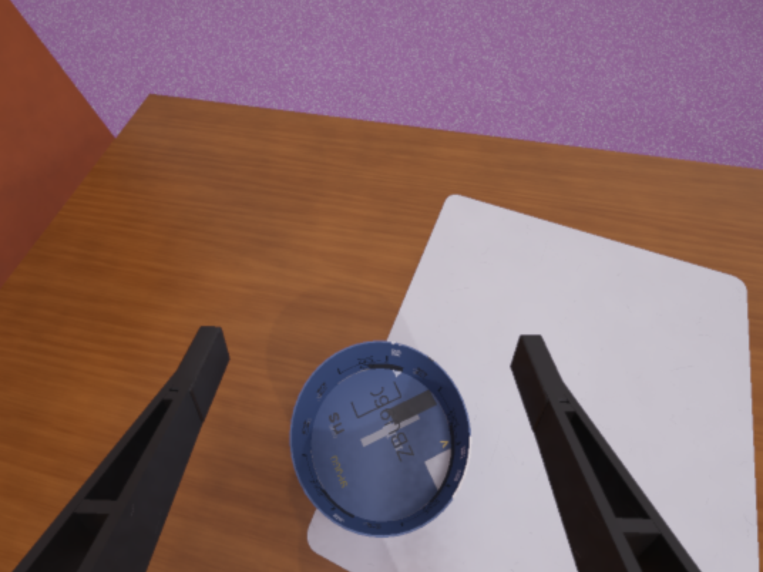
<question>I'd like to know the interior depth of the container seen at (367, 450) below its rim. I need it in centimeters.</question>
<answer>approximately 5.5 cm</answer>
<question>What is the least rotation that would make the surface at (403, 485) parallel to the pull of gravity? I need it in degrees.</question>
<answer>approximately 90 deg</answer>
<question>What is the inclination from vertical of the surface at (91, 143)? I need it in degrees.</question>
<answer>approximately 0 deg</answer>
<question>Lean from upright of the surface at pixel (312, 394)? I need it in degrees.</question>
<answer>approximately 3 deg</answer>
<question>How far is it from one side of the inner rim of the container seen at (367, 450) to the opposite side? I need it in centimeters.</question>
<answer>approximately 10.9 cm</answer>
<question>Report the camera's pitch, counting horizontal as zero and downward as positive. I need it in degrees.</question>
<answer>approximately 63 deg</answer>
